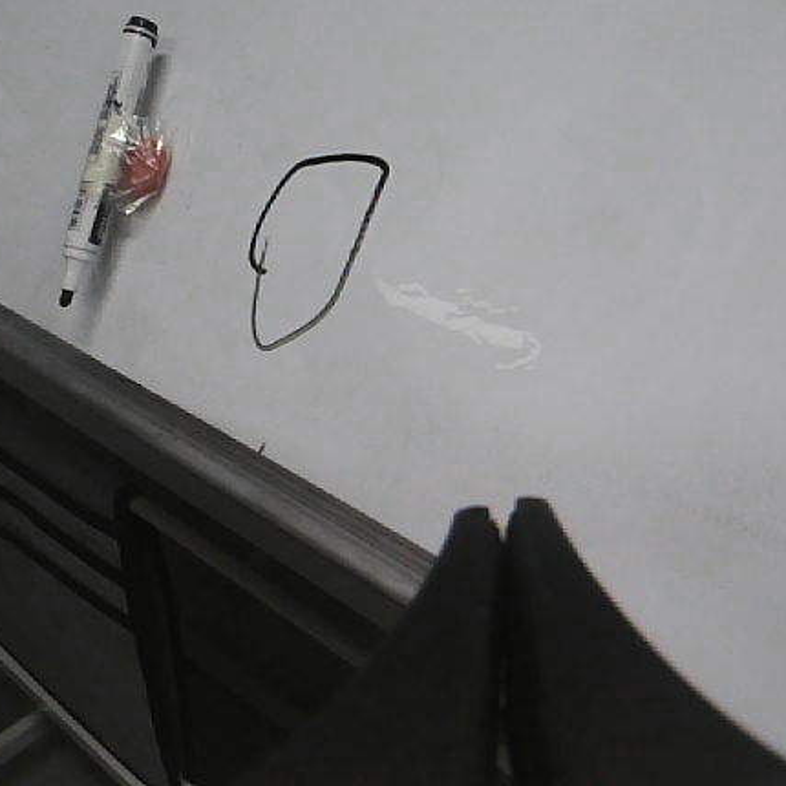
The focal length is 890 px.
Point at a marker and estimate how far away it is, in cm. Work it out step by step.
Location: (139, 35)
Opposite edges: (65, 306), (145, 19)
Size in the image = √((145 − 65)² + (306 − 19)²) = 298 px
Real size ≈ 13.7 cm
Distance = focal length × real size / size in the image = 890 × 13.7 / 298 = 40.9 cm
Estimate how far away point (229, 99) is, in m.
0.41
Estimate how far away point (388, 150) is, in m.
0.36
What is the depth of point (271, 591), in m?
0.41
